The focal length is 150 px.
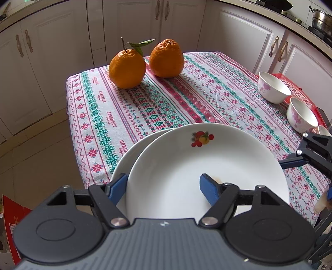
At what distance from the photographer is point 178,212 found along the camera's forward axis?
140 millimetres

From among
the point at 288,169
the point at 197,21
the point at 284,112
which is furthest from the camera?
the point at 197,21

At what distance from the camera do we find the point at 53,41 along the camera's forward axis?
52.4cm

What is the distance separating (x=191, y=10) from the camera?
0.800 m

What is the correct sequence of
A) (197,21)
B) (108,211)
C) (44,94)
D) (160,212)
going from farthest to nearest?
(197,21)
(44,94)
(160,212)
(108,211)

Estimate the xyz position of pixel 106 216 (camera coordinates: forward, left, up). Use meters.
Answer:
(0.062, 0.027, -0.036)

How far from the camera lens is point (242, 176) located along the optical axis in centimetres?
16.4

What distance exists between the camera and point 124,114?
0.262 meters

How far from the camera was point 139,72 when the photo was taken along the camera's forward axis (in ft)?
0.927

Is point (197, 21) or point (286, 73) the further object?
point (197, 21)

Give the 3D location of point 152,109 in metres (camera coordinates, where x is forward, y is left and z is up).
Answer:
(0.274, 0.021, 0.053)

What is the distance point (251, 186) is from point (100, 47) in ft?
3.135

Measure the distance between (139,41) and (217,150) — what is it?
944mm

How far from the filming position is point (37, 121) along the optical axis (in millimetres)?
787

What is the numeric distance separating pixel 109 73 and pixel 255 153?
0.287 m

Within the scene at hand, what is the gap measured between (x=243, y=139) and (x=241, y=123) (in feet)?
0.424

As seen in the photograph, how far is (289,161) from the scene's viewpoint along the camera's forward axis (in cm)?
14.1

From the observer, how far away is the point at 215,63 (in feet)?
1.466

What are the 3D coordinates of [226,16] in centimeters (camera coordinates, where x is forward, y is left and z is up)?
(73.4, -41.9, 83.2)

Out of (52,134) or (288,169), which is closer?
(288,169)

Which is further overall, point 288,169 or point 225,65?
point 225,65

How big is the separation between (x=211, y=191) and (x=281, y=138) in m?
0.276

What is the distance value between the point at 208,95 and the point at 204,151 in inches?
7.39
